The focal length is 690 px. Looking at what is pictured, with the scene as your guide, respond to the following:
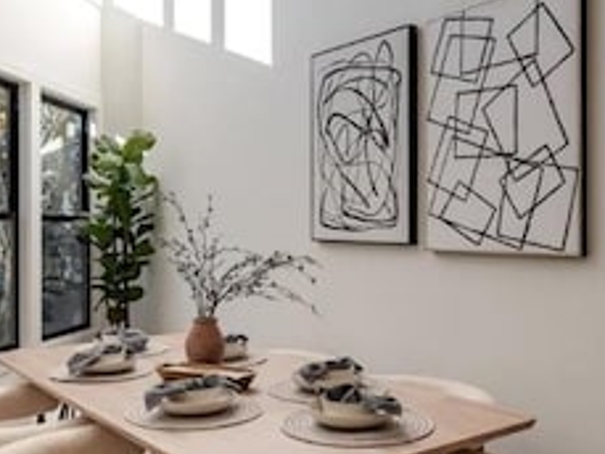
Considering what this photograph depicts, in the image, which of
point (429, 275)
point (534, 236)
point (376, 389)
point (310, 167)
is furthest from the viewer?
point (310, 167)

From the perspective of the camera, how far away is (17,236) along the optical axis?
15.3 ft

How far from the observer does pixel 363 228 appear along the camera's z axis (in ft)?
11.1

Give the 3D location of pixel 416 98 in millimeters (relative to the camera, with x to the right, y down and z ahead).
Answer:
(506, -564, 3076)

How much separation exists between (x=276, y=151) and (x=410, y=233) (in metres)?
1.25

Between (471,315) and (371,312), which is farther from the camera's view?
(371,312)

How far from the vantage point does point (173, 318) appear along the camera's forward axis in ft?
17.2

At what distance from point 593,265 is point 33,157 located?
3672mm

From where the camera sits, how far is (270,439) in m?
1.64

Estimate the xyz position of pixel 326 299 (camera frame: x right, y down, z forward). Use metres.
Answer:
(0.13, 0.39, 3.69)

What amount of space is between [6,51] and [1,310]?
1.66 metres

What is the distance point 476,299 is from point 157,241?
3127 millimetres

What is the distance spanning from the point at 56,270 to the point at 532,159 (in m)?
3.84

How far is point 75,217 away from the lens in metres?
5.44

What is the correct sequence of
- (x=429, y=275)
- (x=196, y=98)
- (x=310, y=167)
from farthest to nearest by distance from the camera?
1. (x=196, y=98)
2. (x=310, y=167)
3. (x=429, y=275)

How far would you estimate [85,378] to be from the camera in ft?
7.30

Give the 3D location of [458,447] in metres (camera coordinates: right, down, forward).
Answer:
(0.37, 0.53, 1.63)

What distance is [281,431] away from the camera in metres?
1.70

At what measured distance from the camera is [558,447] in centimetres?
252

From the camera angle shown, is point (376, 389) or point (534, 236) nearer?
point (376, 389)

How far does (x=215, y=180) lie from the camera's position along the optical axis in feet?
15.3

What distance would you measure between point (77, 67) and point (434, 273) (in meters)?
3.48

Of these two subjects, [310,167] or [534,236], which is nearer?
[534,236]
